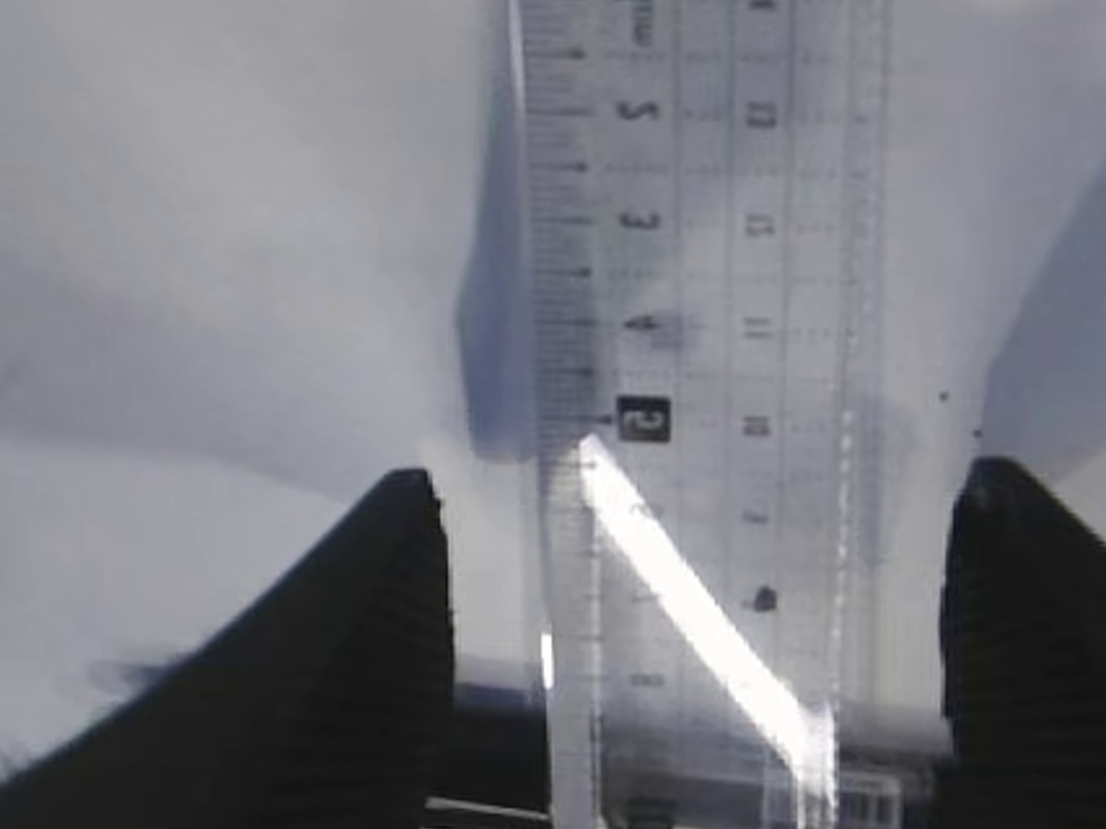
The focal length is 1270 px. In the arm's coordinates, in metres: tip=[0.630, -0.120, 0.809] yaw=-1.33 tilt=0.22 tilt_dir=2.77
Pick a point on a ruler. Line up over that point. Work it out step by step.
Ruler: at (695, 159)
Going straight down, the gripper lands at: (694, 443)
Offset right in the picture ≈ -0.002 m
Offset up in the picture ≈ 0.031 m
Picture right, in the arm's axes = (cos(yaw), sin(yaw)) = (cos(-1.33), sin(-1.33)) = (0.238, -0.971)
Picture up, in the arm's axes = (-sin(yaw), cos(yaw)) = (0.971, 0.238)
Move = offset right × picture right + offset up × picture up = -0.002 × (0.238, -0.971) + 0.031 × (0.971, 0.238) = (0.030, 0.009) m
Goal = tip + move = (0.630, -0.120) + (0.030, 0.009) = (0.660, -0.111) m
Length of the move = √(0.030² + 0.009²) = 0.031 m
Lined up to begin with (within 0.02 m)? 0.031 ≥ 0.02, so no
